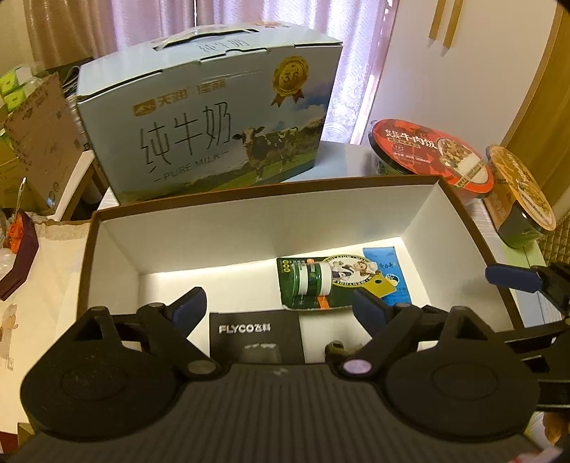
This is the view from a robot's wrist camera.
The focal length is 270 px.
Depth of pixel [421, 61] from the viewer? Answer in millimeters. Around 691 mm.
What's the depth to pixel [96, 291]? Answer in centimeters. Around 16.4 cm.
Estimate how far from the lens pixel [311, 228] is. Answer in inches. Around 10.5 in.
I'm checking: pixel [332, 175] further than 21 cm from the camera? Yes.
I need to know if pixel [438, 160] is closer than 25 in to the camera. Yes.
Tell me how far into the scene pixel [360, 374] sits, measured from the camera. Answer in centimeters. Around 5.7 cm.
